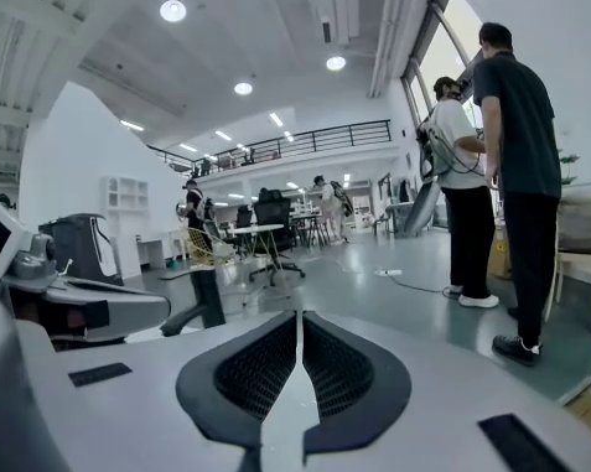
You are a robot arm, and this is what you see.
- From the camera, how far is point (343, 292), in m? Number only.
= 1.639
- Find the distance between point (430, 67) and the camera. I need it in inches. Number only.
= 100.0
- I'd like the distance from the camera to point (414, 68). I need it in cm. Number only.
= 311.5
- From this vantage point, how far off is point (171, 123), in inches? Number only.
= 238.3
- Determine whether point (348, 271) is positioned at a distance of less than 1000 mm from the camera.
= no
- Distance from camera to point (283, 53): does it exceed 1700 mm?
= yes
